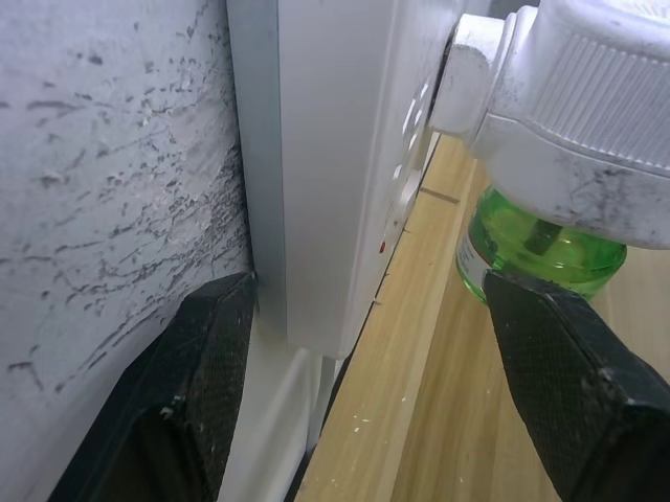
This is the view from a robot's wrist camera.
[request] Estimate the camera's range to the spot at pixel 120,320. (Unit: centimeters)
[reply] ~7.4cm
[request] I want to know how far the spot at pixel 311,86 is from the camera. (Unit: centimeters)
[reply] ~7.1cm
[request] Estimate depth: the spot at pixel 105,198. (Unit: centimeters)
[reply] ~6.2cm
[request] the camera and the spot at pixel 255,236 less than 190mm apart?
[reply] yep
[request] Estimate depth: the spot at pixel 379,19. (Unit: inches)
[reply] ~2.4in
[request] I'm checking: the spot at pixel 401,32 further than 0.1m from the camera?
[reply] nope
